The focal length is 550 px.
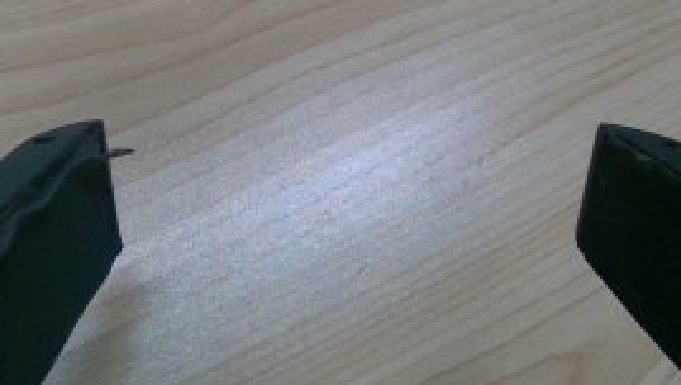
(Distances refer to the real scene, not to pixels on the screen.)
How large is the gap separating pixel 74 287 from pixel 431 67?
0.122 metres

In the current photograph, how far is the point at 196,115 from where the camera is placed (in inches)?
5.58

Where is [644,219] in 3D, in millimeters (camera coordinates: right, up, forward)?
(45, -4, 85)

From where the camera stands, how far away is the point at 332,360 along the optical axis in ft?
0.408

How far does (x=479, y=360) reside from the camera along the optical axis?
133mm

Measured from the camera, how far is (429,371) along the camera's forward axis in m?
0.129

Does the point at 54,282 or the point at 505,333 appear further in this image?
the point at 505,333

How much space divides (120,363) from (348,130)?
0.080 metres

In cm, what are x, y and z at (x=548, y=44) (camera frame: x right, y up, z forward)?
(7.0, 5.1, 18.7)

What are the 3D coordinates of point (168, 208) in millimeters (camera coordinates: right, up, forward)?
(-41, -4, 130)

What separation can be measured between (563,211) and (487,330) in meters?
0.044

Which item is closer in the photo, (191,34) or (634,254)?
(634,254)

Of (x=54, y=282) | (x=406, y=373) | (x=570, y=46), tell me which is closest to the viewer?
(x=54, y=282)

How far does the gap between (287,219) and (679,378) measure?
106mm

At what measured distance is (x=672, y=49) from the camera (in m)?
0.203

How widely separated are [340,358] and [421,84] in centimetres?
8.4

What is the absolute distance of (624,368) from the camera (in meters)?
0.141

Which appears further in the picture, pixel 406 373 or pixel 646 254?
pixel 406 373

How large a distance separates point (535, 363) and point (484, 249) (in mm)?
29

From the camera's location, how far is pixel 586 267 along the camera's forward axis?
15.2cm

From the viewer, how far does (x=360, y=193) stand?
0.144 m

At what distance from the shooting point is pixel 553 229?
6.08 inches

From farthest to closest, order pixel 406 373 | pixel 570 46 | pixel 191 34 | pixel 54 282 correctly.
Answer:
1. pixel 570 46
2. pixel 191 34
3. pixel 406 373
4. pixel 54 282
